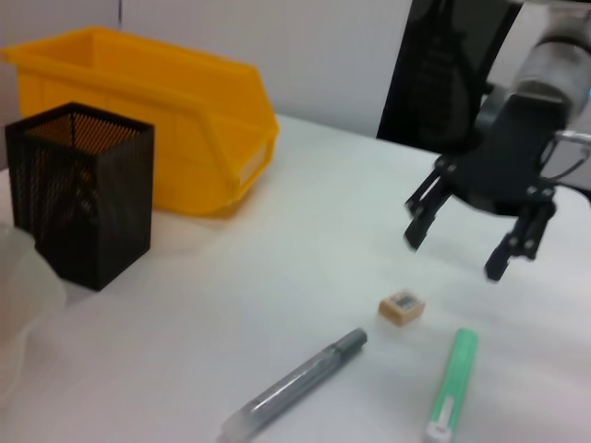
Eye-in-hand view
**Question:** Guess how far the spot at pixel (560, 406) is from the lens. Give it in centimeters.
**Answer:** 38.4

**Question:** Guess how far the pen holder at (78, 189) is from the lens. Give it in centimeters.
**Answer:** 36.9

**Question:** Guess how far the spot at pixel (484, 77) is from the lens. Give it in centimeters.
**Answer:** 154.4

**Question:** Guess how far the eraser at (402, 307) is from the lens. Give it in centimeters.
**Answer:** 43.0

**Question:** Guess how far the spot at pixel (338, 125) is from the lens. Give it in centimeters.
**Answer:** 84.7

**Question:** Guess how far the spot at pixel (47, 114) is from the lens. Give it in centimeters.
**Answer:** 40.2

